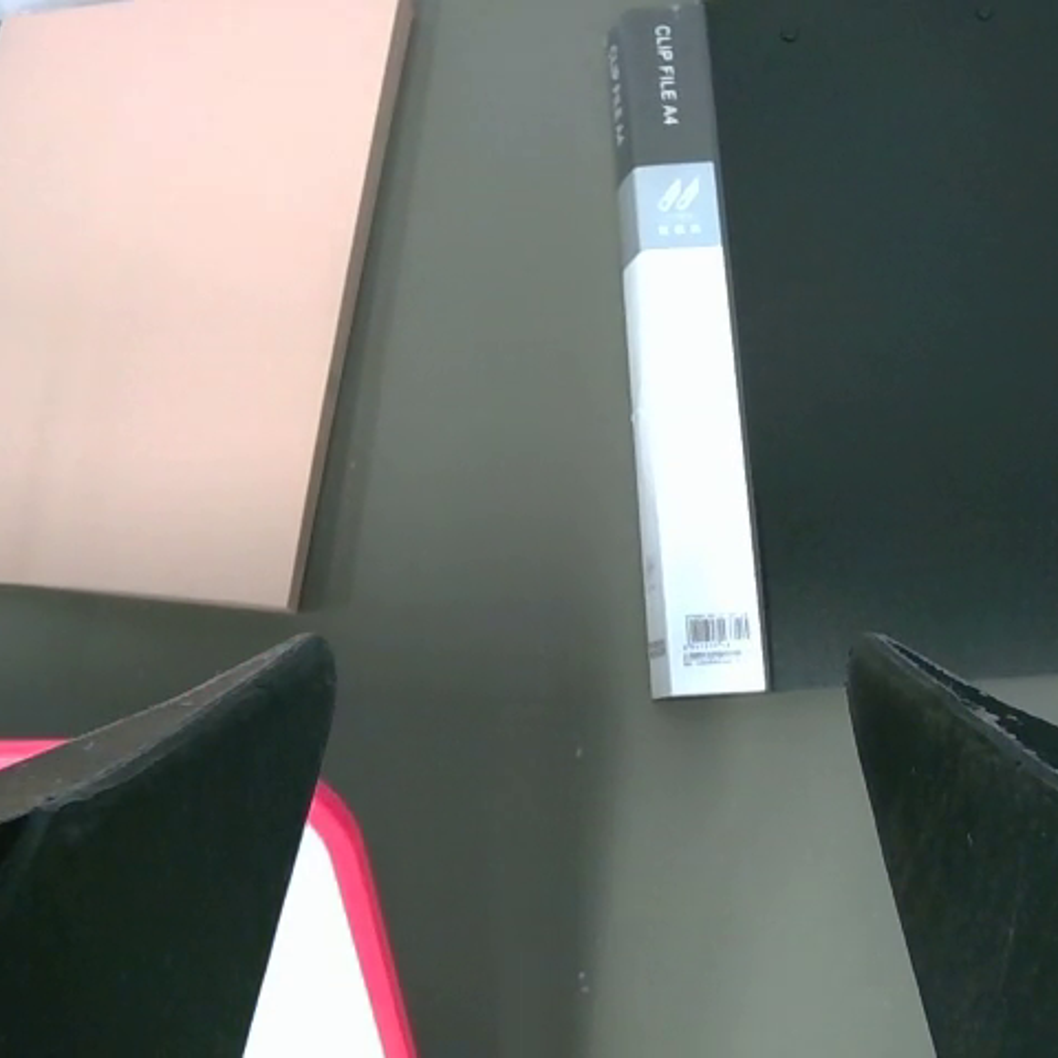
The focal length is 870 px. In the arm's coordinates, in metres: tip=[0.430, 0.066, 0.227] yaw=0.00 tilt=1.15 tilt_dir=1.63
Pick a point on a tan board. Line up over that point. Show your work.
Tan board: at (128, 340)
Going straight down, the gripper lands at: (663, 722)
Offset right in the image ≈ -0.244 m
Offset up in the image ≈ 0.174 m
Image right, in the arm's axes = (cos(yaw), sin(yaw)) = (cos(0.00), sin(0.00)) = (1.000, 0.000)
Image up, in the arm's axes = (-sin(yaw), cos(yaw)) = (0.000, 1.000)
Move = offset right × image right + offset up × image up = -0.244 × (1.000, 0.000) + 0.174 × (0.000, 1.000) = (-0.244, 0.174) m
New position = tip + move = (0.430, 0.066) + (-0.244, 0.174) = (0.186, 0.240) m
Length of the move = √((-0.244)² + 0.174²) = 0.300 m
Lined up before the move (within 0.02 m)? 0.300 ≥ 0.02, so no
